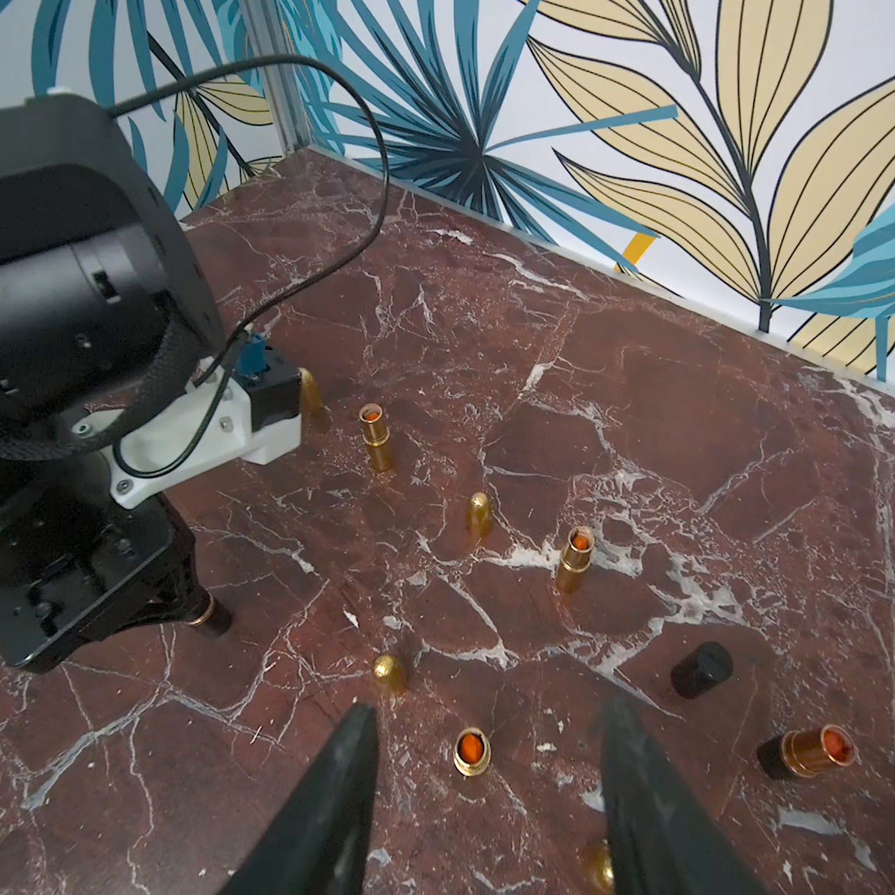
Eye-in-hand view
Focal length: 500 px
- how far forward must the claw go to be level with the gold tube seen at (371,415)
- About 0.272m
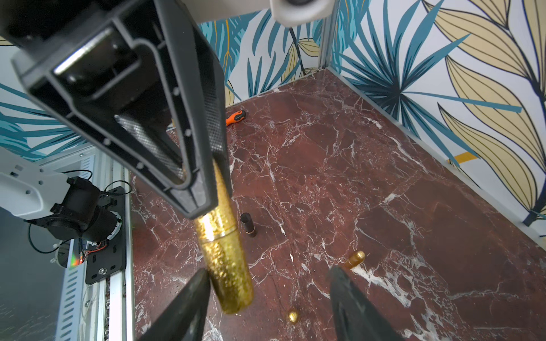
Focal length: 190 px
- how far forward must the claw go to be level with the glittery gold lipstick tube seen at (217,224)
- About 0.005m
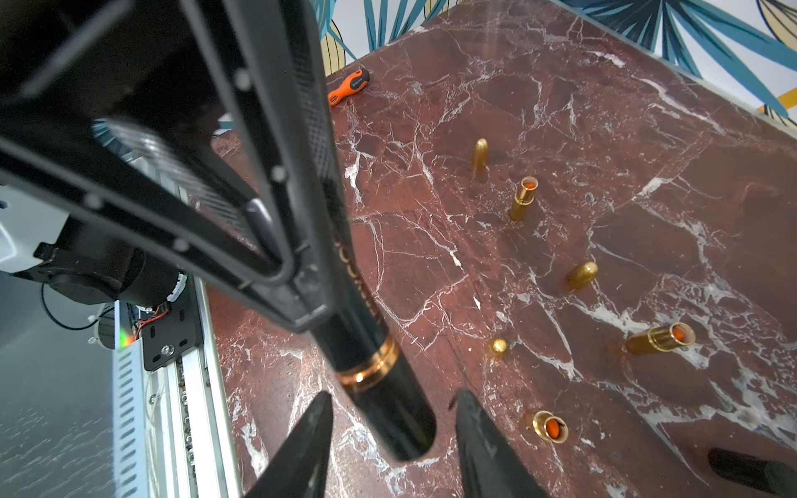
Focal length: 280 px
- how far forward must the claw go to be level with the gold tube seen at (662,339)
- About 0.111m
